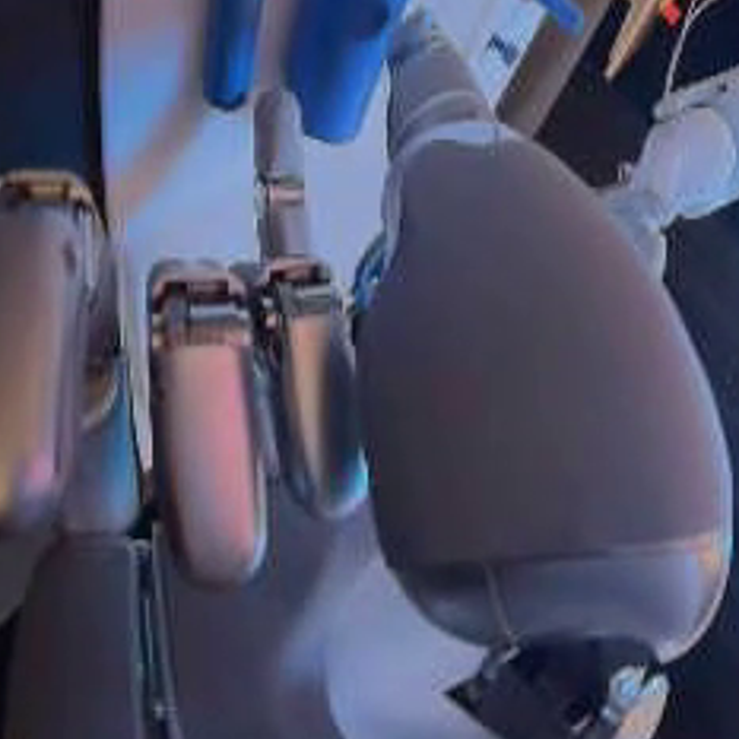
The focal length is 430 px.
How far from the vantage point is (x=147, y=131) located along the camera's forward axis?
113mm

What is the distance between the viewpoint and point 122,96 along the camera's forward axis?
3.82 inches

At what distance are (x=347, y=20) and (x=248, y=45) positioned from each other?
32 millimetres

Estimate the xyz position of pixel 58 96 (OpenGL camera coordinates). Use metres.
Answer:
(-0.085, 0.052, -0.085)

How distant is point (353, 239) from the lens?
29.7 centimetres

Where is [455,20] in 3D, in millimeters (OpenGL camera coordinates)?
(43, 132, -171)

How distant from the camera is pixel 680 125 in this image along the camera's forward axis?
13.69 inches

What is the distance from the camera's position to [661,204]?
0.37 metres

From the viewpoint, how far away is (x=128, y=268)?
14.7 cm

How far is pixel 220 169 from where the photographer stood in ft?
0.49

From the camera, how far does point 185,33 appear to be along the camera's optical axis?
9.8 centimetres

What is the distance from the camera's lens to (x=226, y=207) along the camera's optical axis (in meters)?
0.17

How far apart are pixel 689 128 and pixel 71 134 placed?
511 millimetres

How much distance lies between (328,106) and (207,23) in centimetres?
4.8

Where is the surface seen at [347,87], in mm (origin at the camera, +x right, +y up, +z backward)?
(-8, 75, -128)

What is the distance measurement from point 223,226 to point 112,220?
0.190 feet
